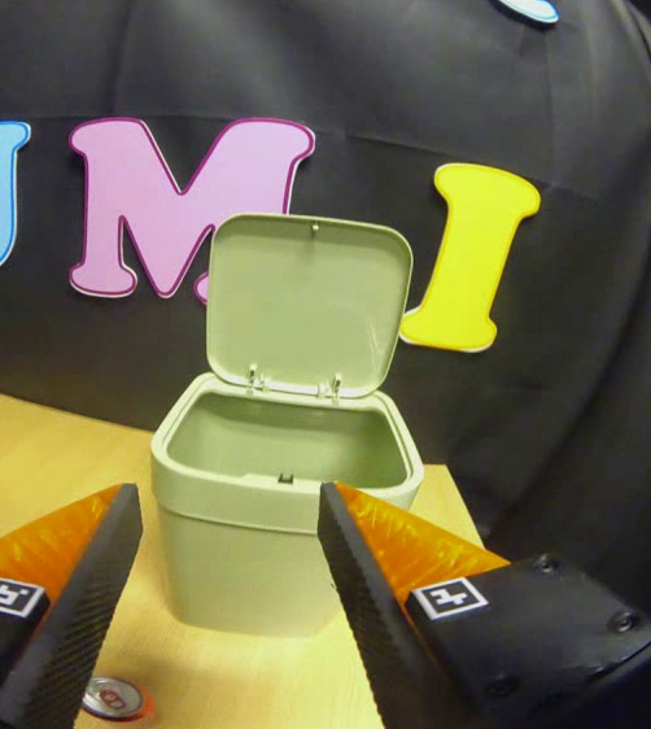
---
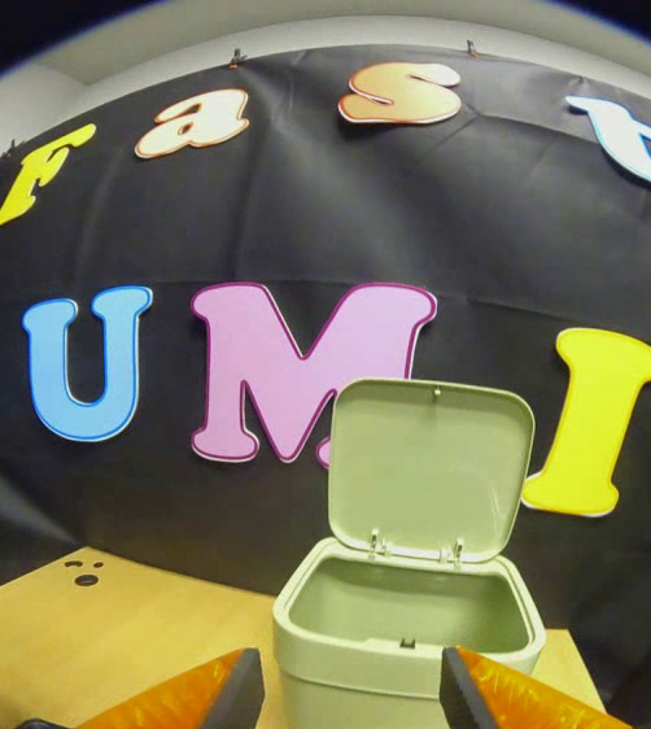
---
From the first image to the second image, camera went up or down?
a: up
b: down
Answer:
a: up
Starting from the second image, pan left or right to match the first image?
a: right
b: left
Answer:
a: right
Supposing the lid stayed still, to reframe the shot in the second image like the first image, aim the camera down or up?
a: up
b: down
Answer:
b: down
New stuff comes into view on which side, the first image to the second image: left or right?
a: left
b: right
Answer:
a: left
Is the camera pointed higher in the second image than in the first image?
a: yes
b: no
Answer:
a: yes
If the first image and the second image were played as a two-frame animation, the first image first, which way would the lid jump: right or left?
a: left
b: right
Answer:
b: right
